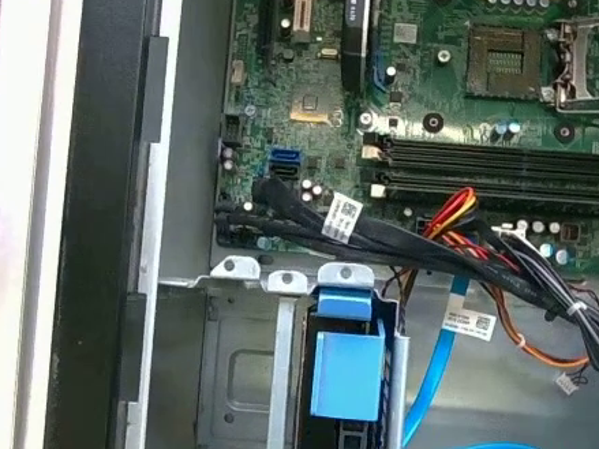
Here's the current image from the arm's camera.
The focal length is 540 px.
I want to know how far the spot located at x=347, y=377 is from the camera.
The spot located at x=347, y=377 is at a depth of 16.3 cm.

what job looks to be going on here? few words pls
desktop computer disassembly or servicing

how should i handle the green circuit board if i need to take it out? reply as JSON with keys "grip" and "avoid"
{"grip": "hold it by the edges after unplugging the cables and undoing the screws", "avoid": "touching the bare socket contacts or flexing the board"}

Which sits closer to the camera, the spot at pixel x=494, y=142 or the spot at pixel x=407, y=427, in this frame?
Of the spot at pixel x=494, y=142 and the spot at pixel x=407, y=427, the one in front from the camera's view is the spot at pixel x=407, y=427.

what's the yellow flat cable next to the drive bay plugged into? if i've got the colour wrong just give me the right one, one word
Blue

distance camera the spot at pixel x=399, y=70
Measured from the camera, the spot at pixel x=399, y=70 is 31.7 cm away.

The spot at pixel x=326, y=96 is how far from the camera?
From where the picture was taken, the spot at pixel x=326, y=96 is about 31.8 cm away.

